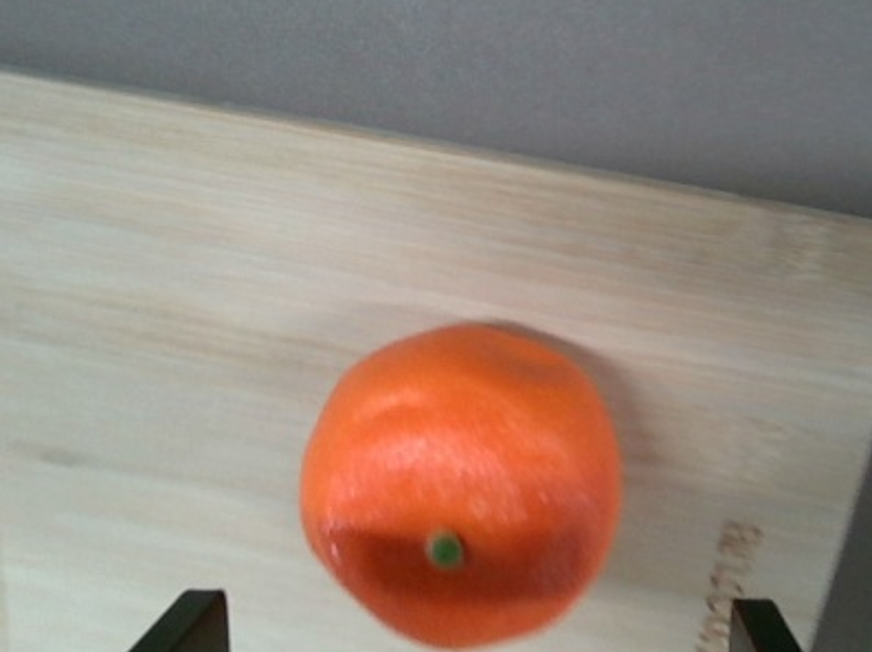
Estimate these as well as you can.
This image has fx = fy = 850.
**between the cutting board and the orange which is further from camera**
the cutting board

**In the real world, how wide is the orange, in mm?**
approximately 71 millimetres

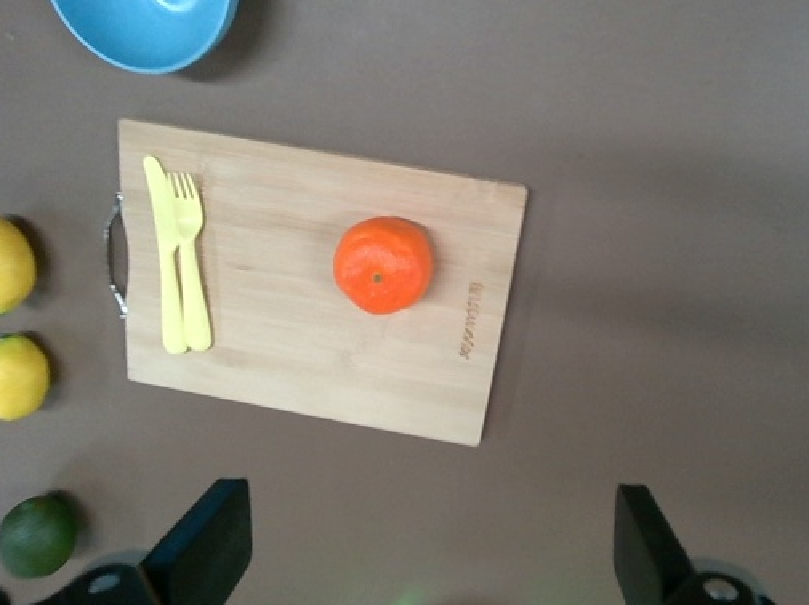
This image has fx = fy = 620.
**between the orange at (x=383, y=253) and the cutting board which is further from camera**
the cutting board

**In the real world, how wide is the cutting board, in mm?**
approximately 324 millimetres

